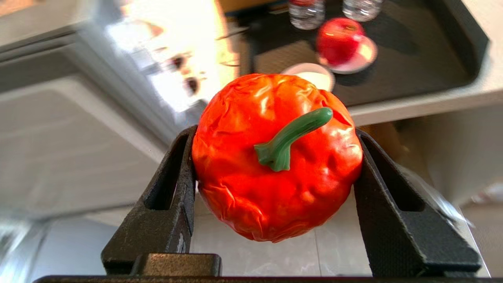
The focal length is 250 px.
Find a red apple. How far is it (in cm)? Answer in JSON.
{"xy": [341, 33], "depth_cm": 44.4}
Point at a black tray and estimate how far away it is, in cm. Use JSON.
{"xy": [426, 33], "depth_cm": 50.2}
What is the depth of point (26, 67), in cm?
21.4
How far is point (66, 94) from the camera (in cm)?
24.3
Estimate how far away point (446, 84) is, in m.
0.438
